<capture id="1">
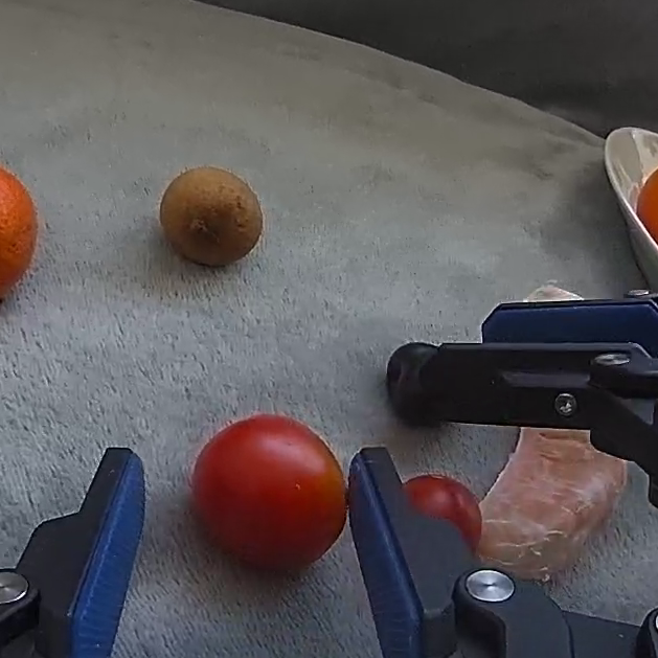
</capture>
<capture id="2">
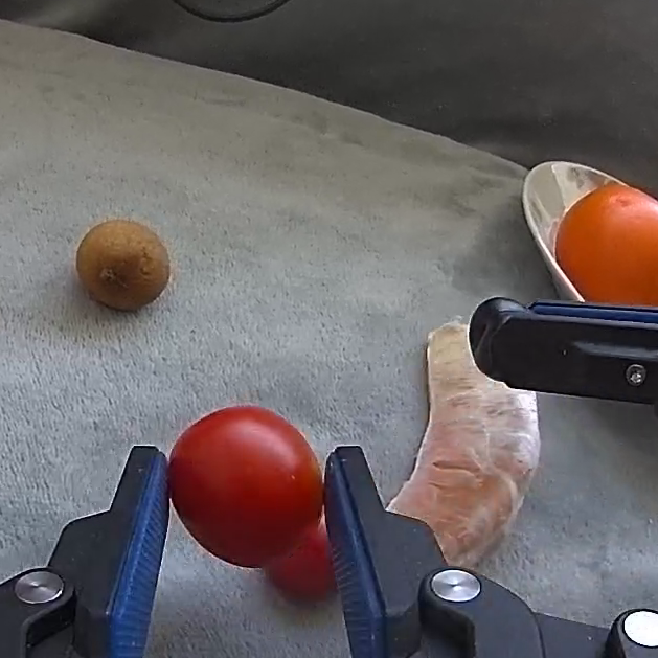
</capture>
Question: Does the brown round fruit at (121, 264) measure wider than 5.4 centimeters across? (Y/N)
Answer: N

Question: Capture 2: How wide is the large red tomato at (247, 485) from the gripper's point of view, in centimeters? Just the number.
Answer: 2.9

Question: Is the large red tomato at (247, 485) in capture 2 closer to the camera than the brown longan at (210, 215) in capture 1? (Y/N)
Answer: Y

